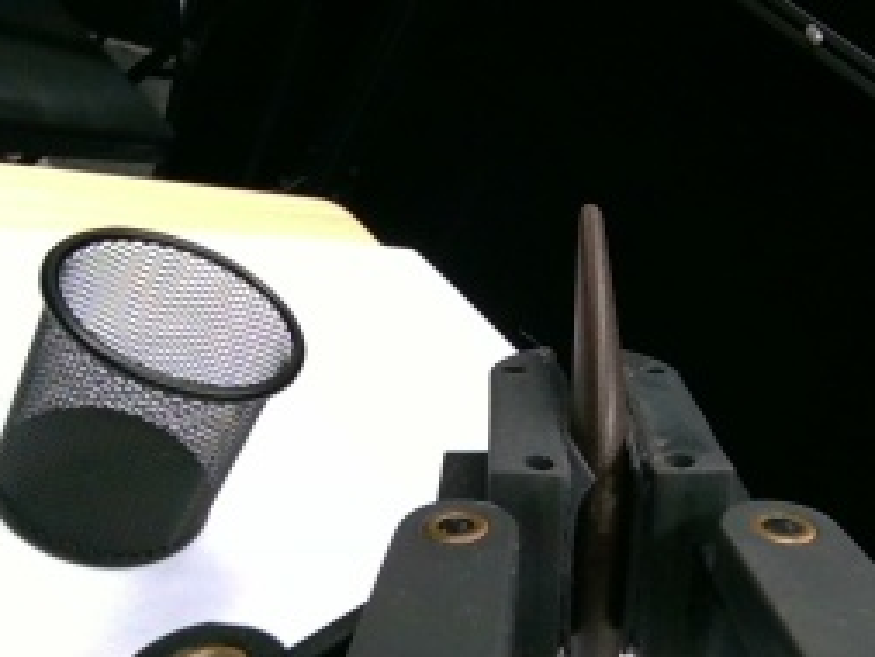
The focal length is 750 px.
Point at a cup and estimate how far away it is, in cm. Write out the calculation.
Position in the image: (171, 344)
Opposite edges: (105, 565), (191, 245)
Size in pixels = √((191 − 105)² + (565 − 245)²) = 331 px
Physical size ≈ 12.8 cm
Distance from the camera = focal length × physical size / size in pixels = 750 × 12.8 / 331 = 29.0 cm
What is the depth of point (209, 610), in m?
0.300
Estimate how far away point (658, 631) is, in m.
0.089
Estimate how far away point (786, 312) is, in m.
1.141
